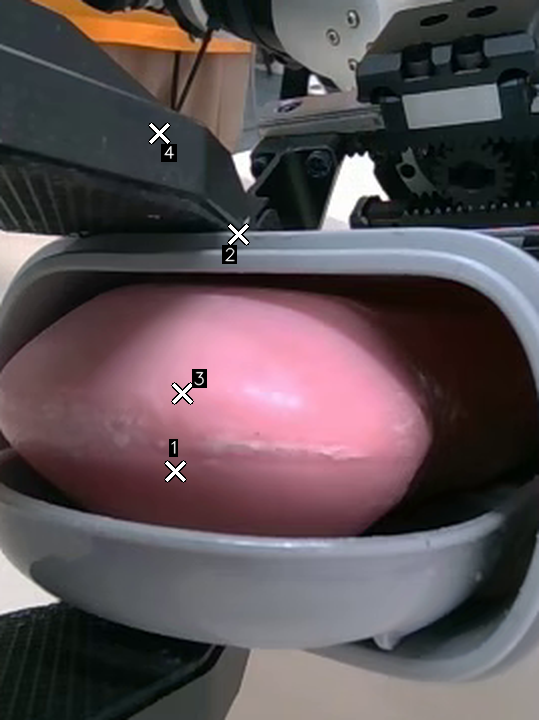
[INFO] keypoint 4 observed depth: 0.07 m
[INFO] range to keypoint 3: 0.07 m
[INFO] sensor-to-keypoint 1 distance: 0.07 m
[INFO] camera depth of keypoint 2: 0.08 m
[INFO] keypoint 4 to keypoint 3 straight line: 0.02 m
